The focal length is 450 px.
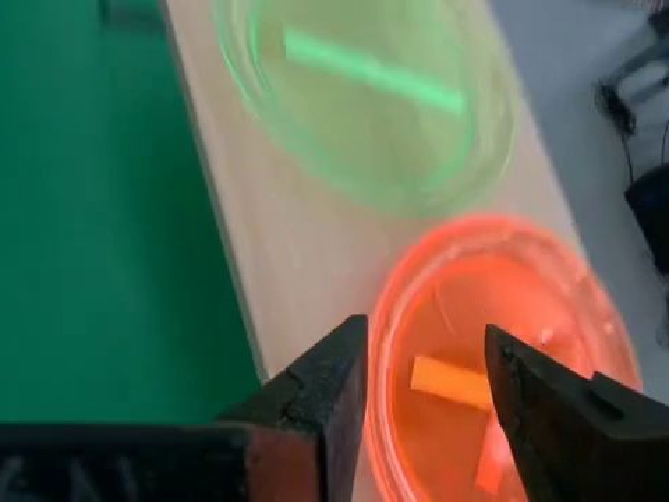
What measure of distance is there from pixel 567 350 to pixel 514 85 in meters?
0.155

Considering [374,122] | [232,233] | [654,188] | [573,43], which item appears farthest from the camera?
[573,43]

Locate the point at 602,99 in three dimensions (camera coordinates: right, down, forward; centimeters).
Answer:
(134.2, -75.8, 213.3)

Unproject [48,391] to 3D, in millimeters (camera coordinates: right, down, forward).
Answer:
(-148, 73, 248)

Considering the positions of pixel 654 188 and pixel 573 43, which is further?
pixel 573 43

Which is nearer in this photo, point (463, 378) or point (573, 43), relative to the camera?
point (463, 378)

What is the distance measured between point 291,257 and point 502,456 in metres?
0.111

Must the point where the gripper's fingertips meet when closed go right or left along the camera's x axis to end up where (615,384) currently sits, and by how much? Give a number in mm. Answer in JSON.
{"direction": "right", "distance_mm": 23}

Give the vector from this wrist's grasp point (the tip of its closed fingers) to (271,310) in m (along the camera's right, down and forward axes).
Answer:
(-0.042, 0.002, 0.051)

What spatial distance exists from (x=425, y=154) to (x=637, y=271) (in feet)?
6.898

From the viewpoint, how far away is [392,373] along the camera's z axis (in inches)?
6.34

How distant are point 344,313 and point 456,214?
0.081 m

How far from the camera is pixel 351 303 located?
6.67 inches

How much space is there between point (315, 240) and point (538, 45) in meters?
2.283

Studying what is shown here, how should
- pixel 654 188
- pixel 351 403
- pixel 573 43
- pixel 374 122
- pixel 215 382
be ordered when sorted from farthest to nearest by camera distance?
pixel 573 43 → pixel 654 188 → pixel 215 382 → pixel 374 122 → pixel 351 403

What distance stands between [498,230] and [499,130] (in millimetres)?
73

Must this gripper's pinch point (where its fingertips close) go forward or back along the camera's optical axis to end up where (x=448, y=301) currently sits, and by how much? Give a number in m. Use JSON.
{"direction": "forward", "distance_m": 0.074}

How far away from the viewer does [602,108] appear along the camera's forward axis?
2.113m

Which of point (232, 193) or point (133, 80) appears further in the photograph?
point (133, 80)

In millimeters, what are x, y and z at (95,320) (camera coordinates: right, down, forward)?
(-134, 39, 266)

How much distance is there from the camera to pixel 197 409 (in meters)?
0.275

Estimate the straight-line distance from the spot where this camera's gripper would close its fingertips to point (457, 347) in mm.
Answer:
79

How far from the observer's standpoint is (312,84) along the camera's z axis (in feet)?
0.638

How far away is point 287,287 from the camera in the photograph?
16.1cm

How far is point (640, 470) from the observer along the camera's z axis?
0.156ft

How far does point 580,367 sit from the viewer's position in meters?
0.197

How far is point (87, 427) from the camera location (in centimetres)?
3.9
